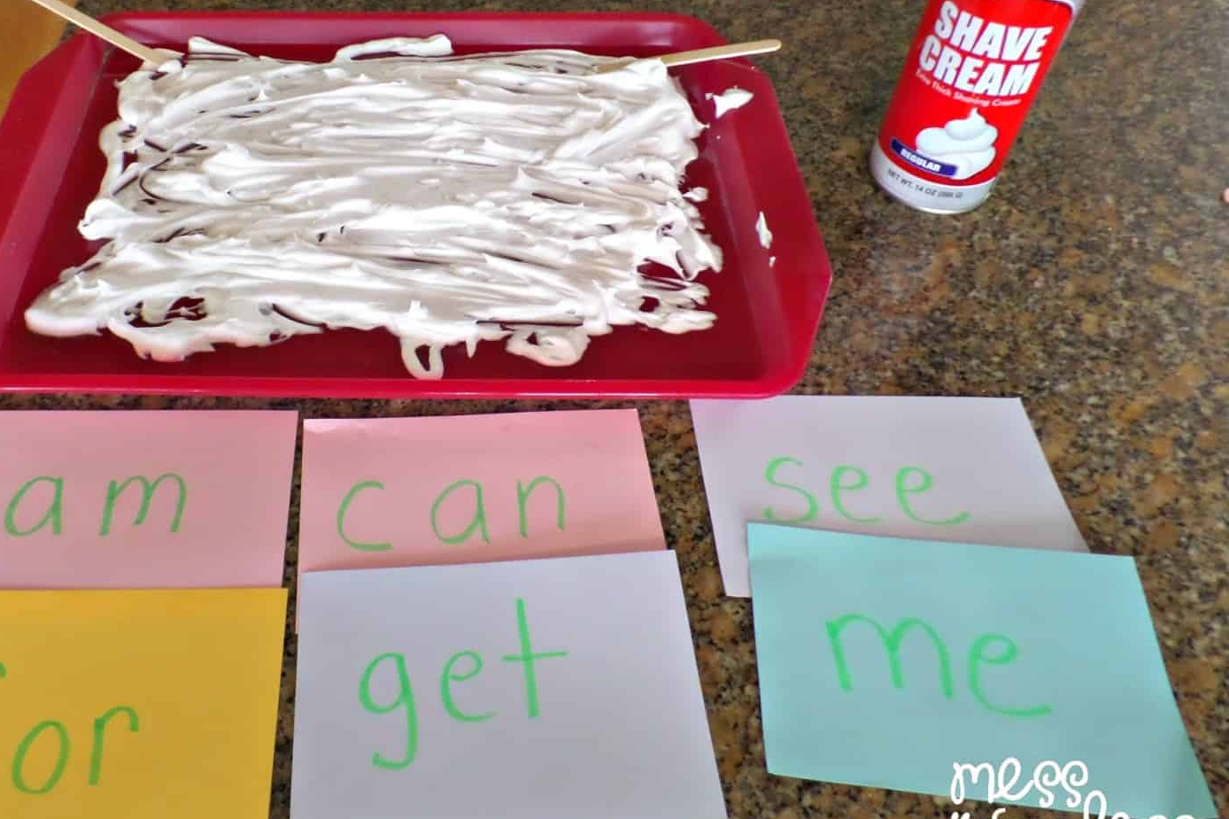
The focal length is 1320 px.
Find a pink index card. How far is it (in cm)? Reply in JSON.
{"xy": [112, 502], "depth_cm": 56.1}
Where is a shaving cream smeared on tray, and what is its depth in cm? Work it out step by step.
Location: (393, 205)
Edge pixels: (81, 222), (705, 194)
Size in pixels = √((705 − 81)² + (222 − 194)²) = 625 px
True size ≈ 31.8 cm
Depth = focal length × true size ÷ size in pixels = 1320 × 31.8 ÷ 625 = 67.2 cm
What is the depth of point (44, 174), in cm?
67.4
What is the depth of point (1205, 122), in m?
0.763
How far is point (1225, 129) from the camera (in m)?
0.760
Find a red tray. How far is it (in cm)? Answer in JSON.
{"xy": [369, 367], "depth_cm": 60.5}
